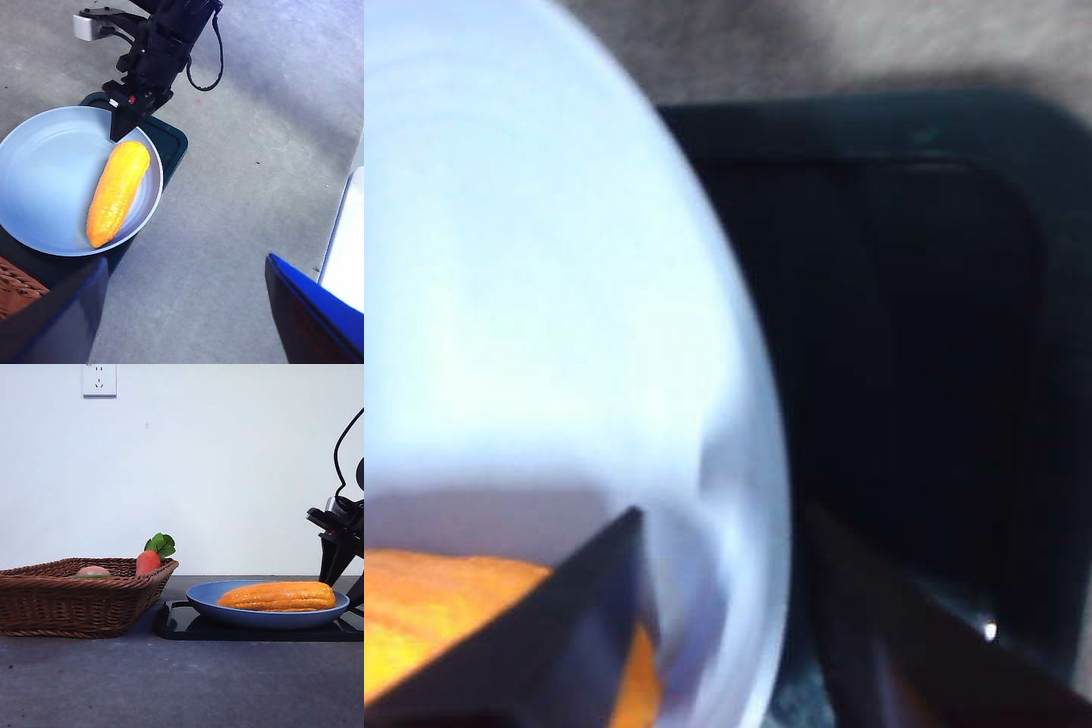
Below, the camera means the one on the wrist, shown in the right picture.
Question: how much to move the arm left or right and up or down so it lines up with the light-blue plate at column 450, row 305
A rough figure will do.
Answer: Translate 2 in left and 1 in up.

Question: hmm, the orange-yellow corn at column 407, row 620... left of my hand or right?
Answer: Hmm, left.

Question: How far is the flat black tray at column 936, row 378 from where the picture was taken? A rough figure will do.
Answer: Maybe 5 in.

Question: Q: Based on the wrist camera image, which vertical direction must the end effector shift to point directly at the orange-yellow corn at column 407, row 620?
Answer: Needs to go down.

